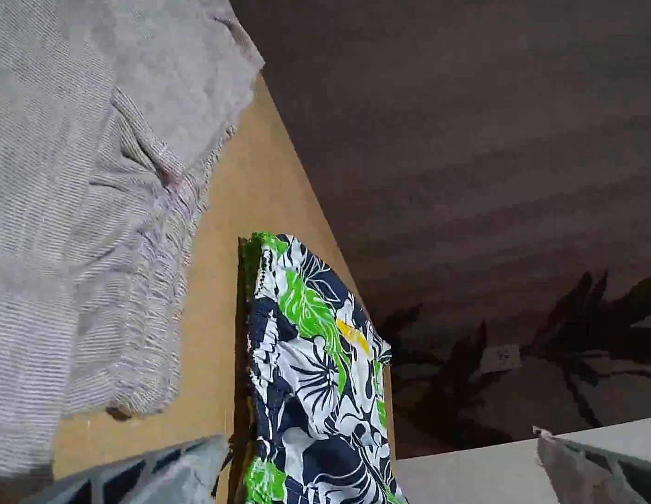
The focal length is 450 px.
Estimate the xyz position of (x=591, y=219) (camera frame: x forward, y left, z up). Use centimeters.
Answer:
(123.0, -77.1, 11.4)

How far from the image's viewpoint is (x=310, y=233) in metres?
0.540

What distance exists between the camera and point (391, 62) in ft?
3.135

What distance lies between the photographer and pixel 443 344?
1.387 meters

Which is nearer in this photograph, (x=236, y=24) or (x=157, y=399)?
(x=157, y=399)

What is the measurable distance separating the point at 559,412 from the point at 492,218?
2.080 ft

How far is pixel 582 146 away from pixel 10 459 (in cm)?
124.7

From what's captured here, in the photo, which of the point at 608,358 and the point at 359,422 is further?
the point at 608,358

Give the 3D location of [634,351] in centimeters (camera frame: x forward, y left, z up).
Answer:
(116.1, -90.2, -27.4)

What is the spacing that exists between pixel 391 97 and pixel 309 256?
69.2cm

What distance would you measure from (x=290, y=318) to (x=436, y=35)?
76.8 cm

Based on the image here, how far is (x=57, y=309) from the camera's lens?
14.9 centimetres

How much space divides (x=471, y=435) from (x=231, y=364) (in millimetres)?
1203

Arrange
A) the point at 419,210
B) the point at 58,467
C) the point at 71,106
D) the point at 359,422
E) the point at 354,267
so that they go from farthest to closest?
the point at 354,267, the point at 419,210, the point at 359,422, the point at 71,106, the point at 58,467

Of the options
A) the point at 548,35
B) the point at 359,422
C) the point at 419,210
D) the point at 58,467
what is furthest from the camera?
the point at 419,210

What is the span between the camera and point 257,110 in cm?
46.1

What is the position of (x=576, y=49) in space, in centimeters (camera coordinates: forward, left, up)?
(90.9, -52.7, 45.0)

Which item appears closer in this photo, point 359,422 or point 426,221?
point 359,422

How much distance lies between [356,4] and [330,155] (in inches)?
13.31

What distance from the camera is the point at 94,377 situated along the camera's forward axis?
16.4 centimetres

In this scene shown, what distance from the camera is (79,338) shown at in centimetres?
16.0

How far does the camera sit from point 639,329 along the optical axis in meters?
1.150

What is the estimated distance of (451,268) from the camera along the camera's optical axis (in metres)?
1.379
